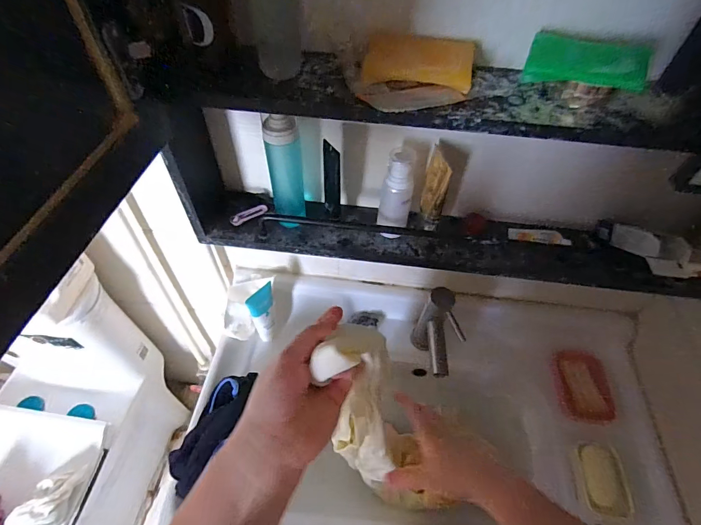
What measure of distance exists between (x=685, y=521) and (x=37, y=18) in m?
0.997

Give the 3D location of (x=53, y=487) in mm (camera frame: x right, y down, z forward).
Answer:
(-636, 484, 829)

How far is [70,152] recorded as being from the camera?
0.316 meters

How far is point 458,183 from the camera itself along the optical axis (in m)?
0.577

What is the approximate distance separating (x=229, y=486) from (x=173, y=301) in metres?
0.838

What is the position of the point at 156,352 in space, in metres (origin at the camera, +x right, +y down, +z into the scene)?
(-0.566, 0.264, 1.126)

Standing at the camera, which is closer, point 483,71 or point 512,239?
point 483,71

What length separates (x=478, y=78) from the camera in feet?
1.377

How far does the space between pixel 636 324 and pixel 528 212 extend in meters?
0.377

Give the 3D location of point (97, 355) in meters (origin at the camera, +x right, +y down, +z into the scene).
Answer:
(-0.641, 0.236, 0.979)

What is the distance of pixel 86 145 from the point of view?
329 mm

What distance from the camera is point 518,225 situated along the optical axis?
0.598 m

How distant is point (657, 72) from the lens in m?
0.410

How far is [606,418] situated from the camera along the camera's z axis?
71.3 cm

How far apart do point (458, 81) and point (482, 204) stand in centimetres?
23.8

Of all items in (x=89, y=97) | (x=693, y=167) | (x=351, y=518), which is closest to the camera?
(x=89, y=97)

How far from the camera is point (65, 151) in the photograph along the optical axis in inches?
12.27

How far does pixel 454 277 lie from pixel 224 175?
19.37 inches

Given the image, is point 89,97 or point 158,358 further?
point 158,358

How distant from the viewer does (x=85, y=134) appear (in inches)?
12.83

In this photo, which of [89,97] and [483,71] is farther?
[483,71]

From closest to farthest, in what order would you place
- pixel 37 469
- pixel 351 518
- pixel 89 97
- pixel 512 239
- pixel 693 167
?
pixel 89 97, pixel 693 167, pixel 512 239, pixel 351 518, pixel 37 469

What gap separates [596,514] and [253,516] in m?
0.664
